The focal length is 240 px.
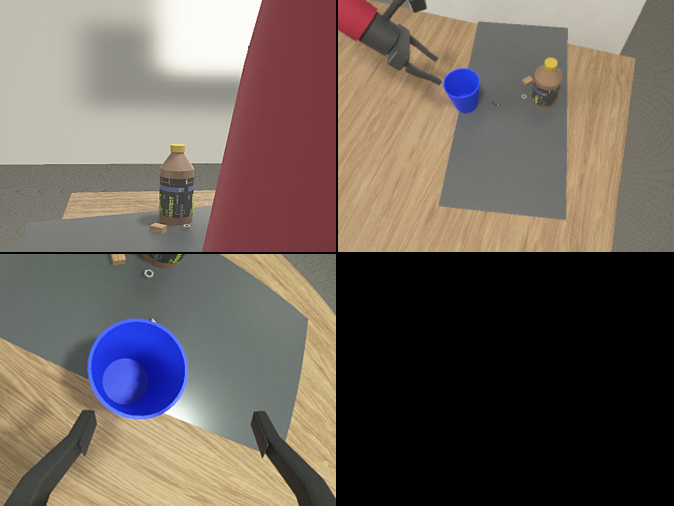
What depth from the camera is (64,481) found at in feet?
0.843

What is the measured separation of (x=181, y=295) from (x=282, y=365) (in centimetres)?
21.3

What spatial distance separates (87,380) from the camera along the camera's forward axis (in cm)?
28.5

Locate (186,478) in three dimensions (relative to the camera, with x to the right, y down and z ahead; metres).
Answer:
(0.025, 0.135, 0.306)

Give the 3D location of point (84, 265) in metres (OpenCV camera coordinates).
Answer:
(-0.121, -0.165, 0.302)

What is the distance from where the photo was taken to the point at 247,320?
0.375 meters

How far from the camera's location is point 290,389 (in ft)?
1.268

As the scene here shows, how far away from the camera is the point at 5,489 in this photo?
230 millimetres

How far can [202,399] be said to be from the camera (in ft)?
1.077

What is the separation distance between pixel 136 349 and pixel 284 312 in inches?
12.27

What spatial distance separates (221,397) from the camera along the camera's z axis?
1.109 ft

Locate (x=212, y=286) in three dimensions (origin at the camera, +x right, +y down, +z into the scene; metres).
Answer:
(0.072, -0.152, 0.363)

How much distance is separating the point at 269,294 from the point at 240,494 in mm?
358

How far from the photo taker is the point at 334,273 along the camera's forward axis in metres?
1.757

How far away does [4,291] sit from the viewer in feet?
0.855
